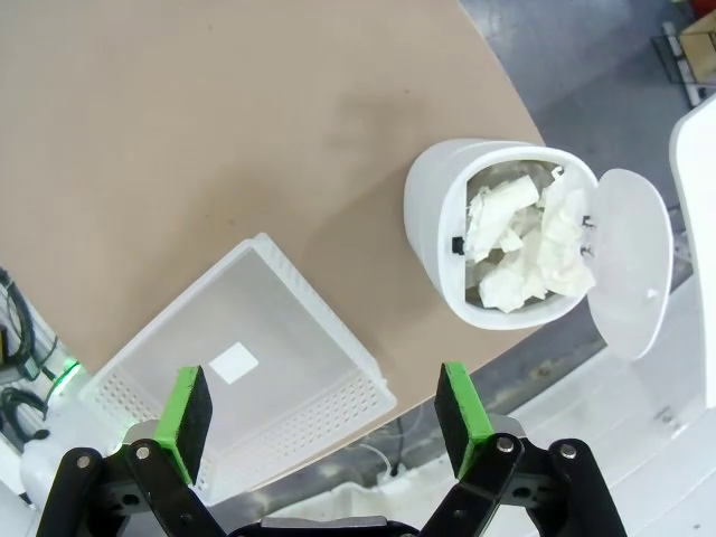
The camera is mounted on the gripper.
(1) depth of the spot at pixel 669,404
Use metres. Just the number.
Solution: 1.076
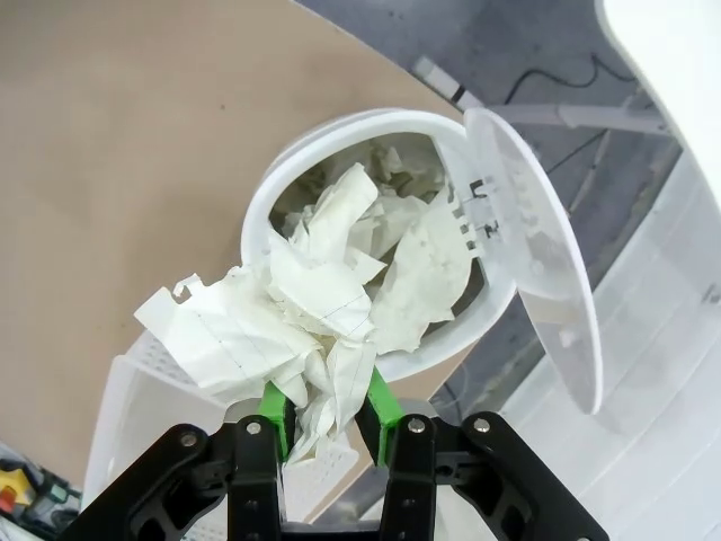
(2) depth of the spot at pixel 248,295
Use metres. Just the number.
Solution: 0.132
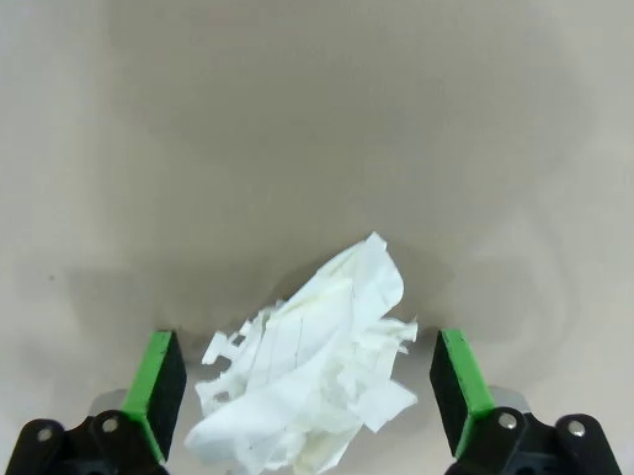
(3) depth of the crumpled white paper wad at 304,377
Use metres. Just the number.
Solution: 0.120
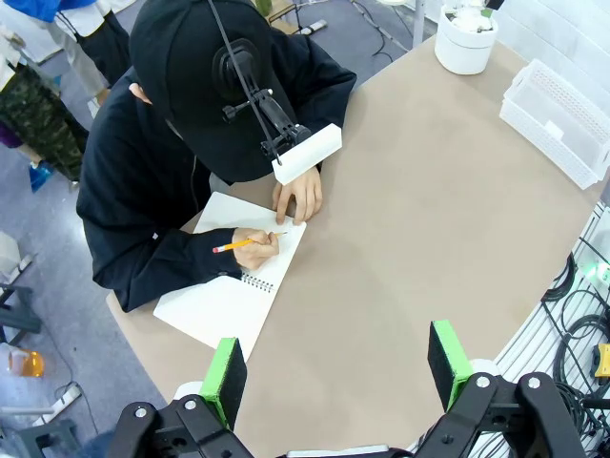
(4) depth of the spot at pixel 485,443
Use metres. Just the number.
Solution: 0.579
